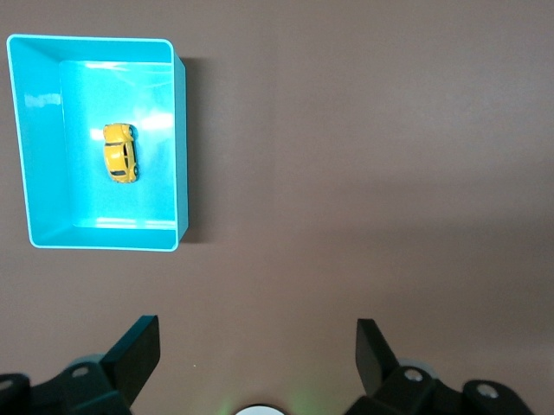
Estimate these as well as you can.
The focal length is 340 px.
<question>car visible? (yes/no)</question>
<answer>yes</answer>
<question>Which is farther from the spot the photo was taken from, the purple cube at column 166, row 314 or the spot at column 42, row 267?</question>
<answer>can't see any purple cube</answer>
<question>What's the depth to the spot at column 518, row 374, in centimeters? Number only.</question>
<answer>69.9</answer>
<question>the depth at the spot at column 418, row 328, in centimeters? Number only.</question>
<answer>67.7</answer>
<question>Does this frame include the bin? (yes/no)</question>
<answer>yes</answer>
